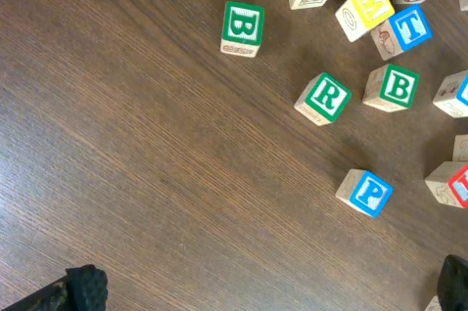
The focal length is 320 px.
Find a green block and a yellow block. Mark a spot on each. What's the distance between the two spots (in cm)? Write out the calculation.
Green block: at (244, 20), depth ≈ 24.2 cm
Yellow block: at (376, 8), depth ≈ 25.7 cm
Difference across the image ≈ 10.8 cm
Depth difference = 25.7 - 24.2 = 1.5 cm
Total distance = √(difference across the image² + depth difference²) = √(10.8² + 1.5²) = 10.9 cm
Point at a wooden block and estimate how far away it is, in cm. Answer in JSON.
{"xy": [465, 91], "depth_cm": 27.3}
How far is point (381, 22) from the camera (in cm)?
26.7
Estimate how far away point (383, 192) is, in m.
0.27
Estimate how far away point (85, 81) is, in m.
0.26
